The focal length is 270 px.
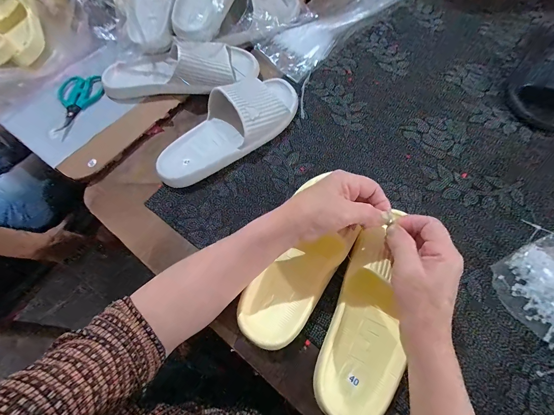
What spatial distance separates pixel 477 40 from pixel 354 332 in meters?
0.63

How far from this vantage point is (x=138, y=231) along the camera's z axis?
0.41 metres

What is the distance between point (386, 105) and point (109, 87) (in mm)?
516

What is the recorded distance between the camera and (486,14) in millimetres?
593

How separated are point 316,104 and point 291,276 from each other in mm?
323

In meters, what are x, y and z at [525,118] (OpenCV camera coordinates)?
(0.422, -0.151, 0.466)

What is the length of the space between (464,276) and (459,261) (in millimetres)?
140

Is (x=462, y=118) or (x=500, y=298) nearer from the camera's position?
(x=500, y=298)

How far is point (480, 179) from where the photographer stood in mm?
424

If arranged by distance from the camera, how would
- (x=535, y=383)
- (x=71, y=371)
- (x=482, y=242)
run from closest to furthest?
(x=71, y=371) < (x=535, y=383) < (x=482, y=242)

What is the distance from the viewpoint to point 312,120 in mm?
489

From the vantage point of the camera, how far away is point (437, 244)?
26.0cm

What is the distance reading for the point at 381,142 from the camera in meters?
0.46

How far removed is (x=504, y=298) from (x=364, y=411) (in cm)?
22.5

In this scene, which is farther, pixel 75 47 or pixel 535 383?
pixel 75 47

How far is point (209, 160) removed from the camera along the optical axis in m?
0.44

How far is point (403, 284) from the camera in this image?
259mm

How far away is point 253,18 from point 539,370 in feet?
2.30

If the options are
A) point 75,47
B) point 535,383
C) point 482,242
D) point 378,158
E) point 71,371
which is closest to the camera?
point 71,371

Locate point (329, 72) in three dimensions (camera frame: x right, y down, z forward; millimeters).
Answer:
(104, -266, 538)

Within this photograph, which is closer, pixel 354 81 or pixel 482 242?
pixel 482 242

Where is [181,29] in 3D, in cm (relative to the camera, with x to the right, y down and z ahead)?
(-17.6, -32.9, 50.6)

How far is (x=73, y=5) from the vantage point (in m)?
0.56
